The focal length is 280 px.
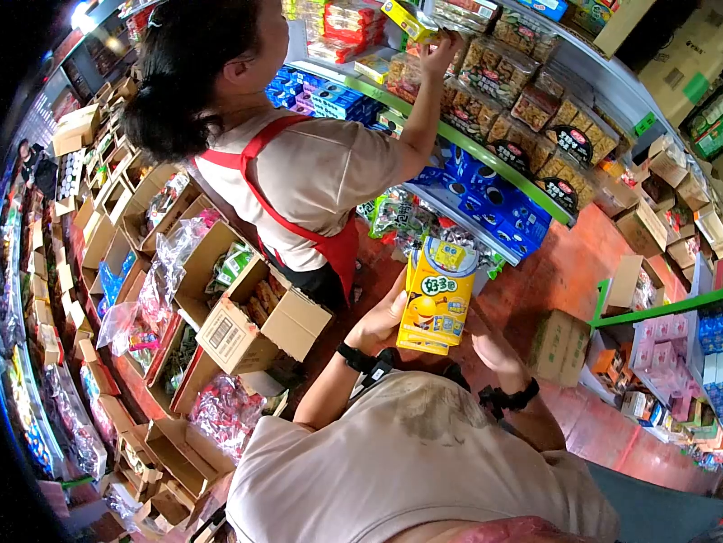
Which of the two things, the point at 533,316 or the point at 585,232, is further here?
the point at 585,232

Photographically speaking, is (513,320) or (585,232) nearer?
(513,320)

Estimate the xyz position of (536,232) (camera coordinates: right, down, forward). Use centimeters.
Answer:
(69.8, -16.6, 95.0)

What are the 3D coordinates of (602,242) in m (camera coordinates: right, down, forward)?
(2.023, -0.273, 1.683)

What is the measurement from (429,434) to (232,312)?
0.757 m

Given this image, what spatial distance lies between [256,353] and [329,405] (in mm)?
562

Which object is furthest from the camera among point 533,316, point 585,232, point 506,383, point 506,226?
point 585,232

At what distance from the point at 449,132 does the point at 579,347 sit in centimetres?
152.4

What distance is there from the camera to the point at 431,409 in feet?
1.224

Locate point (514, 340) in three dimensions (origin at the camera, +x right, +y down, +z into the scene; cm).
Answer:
(86.5, 40.1, 137.5)

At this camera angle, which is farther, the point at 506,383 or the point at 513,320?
the point at 513,320

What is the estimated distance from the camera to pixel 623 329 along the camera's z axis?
1.184m

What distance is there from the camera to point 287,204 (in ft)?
1.402

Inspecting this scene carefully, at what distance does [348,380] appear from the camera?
1.553 ft

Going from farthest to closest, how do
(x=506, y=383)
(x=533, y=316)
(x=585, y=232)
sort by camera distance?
(x=585, y=232) → (x=533, y=316) → (x=506, y=383)

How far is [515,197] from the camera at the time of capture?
3.087ft

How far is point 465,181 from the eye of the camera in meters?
0.989

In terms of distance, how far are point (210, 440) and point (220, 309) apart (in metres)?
0.709

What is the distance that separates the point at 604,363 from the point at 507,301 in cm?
82.7

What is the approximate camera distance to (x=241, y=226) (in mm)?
1261

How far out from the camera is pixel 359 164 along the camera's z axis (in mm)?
406

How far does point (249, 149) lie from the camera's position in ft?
1.182

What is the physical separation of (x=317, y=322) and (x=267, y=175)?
0.561m
